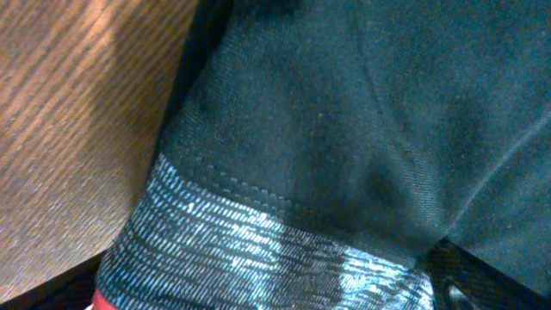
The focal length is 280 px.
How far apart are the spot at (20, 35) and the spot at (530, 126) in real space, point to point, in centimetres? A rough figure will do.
16 cm
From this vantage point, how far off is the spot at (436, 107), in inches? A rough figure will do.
4 in
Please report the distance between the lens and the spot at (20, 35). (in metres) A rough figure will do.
0.07 m
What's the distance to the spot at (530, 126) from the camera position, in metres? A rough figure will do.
0.10 m
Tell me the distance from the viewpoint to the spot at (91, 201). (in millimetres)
92 mm
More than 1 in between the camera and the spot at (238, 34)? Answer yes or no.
Yes
